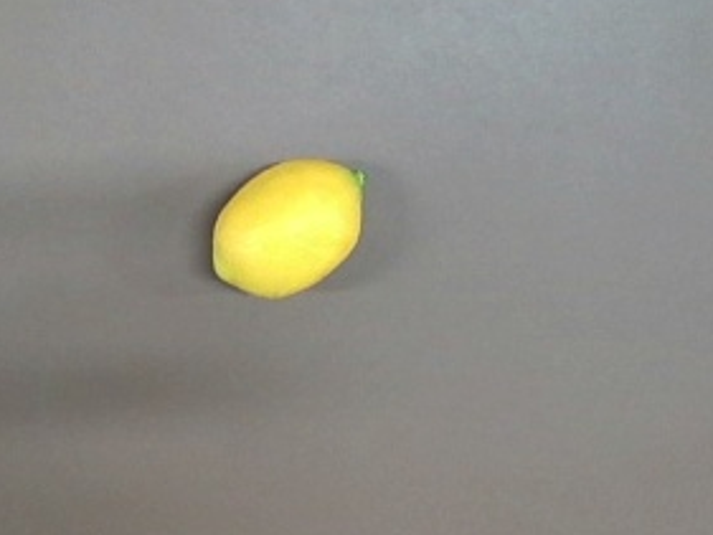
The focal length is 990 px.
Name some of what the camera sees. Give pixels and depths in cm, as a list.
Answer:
- lemon (285, 229): 49.7 cm

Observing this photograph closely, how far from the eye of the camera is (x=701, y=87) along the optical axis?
0.551 metres

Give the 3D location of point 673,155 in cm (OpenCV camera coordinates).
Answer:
(17.2, -6.0, 55.8)

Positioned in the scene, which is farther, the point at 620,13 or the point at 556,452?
the point at 556,452

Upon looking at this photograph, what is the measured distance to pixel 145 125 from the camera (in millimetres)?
539

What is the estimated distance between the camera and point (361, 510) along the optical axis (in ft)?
1.932

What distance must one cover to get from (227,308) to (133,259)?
0.060m

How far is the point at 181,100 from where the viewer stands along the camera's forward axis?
53.7 cm

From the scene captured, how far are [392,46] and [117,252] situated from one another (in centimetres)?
18.8

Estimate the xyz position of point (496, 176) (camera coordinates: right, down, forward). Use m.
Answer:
(0.076, -0.050, 0.557)

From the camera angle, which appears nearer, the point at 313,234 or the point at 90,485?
the point at 313,234

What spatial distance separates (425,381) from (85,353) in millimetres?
199

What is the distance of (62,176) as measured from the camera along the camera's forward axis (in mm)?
539

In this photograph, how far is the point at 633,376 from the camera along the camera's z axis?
0.583 metres

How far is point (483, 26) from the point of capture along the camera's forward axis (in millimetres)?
541

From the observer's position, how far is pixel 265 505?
0.585 m

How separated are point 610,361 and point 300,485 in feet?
0.642
